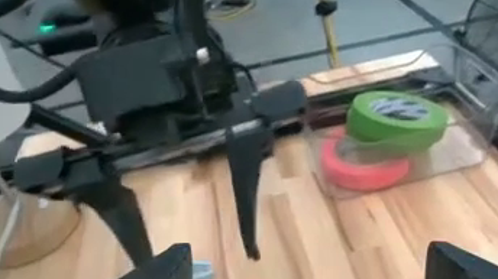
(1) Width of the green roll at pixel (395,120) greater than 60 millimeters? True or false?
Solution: True
